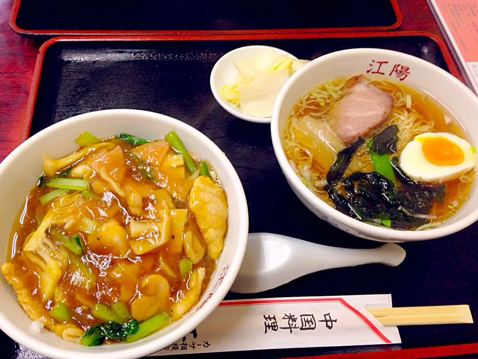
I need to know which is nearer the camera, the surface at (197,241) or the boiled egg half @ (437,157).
the surface at (197,241)

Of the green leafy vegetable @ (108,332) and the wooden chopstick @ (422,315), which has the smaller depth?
the green leafy vegetable

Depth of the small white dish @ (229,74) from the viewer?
~428 millimeters

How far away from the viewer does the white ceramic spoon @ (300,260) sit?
~322 millimeters

